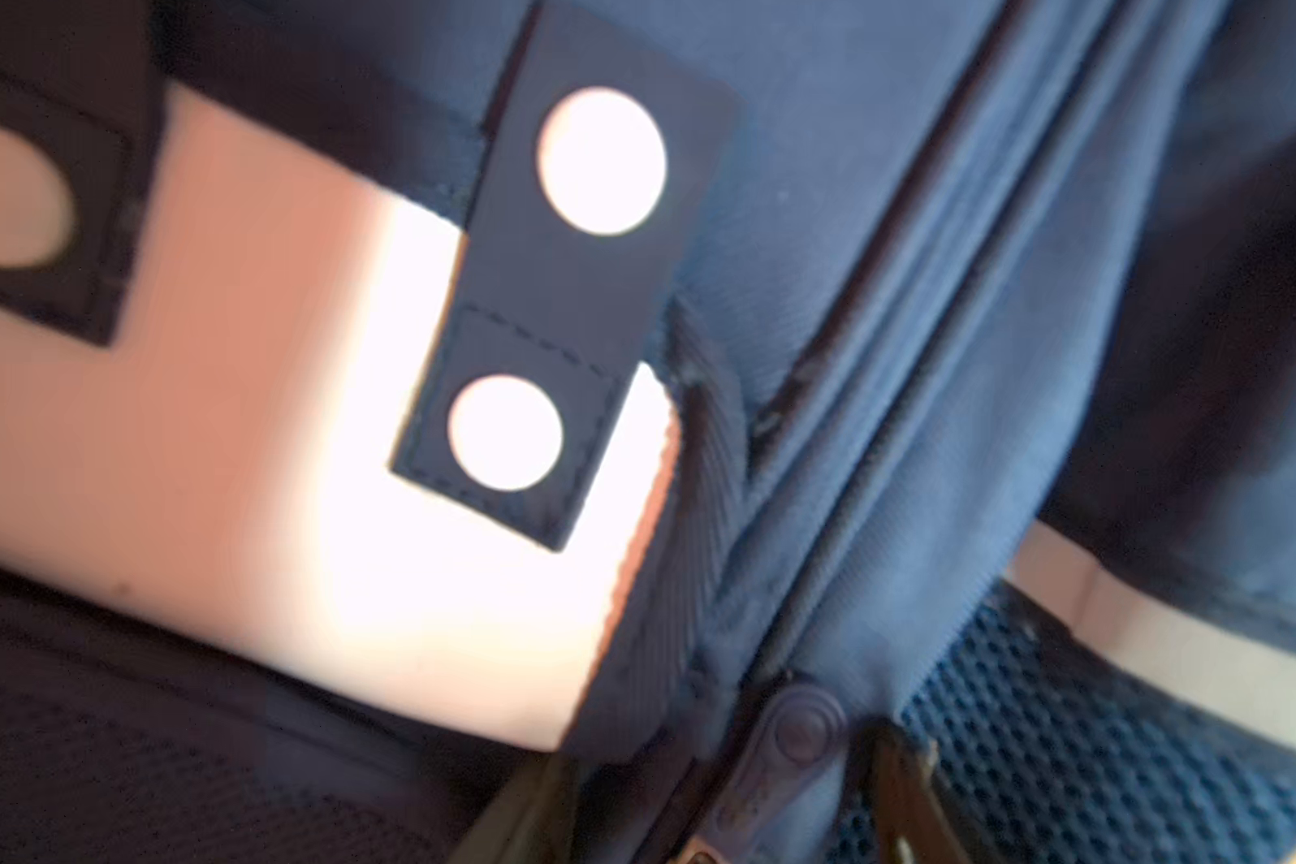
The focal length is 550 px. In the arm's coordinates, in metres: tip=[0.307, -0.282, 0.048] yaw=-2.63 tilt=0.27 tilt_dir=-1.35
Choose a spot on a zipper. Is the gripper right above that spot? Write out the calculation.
Zipper: pixel (818, 723)
Spot straight below the gripper: (715, 759)
Offset right in the picture ≈ 0.015 m
Offset up in the picture ≈ 0.012 m
Picture right, in the arm's axes = (cos(yaw), sin(yaw)) = (cos(-2.63), sin(-2.63)) = (-0.872, -0.490)
Picture up, in the arm's axes = (-sin(yaw), cos(yaw)) = (0.490, -0.872)
Move = offset right × picture right + offset up × picture up = 0.015 × (-0.872, -0.490) + 0.012 × (0.490, -0.872) = (-0.007, -0.018) m
New position = tip + move = (0.307, -0.282) + (-0.007, -0.018) = (0.300, -0.300) m
Length of the move = √((-0.007)² + (-0.018)²) = 0.019 m
Lined up (within 0.02 m)? 0.019 < 0.02, so yes
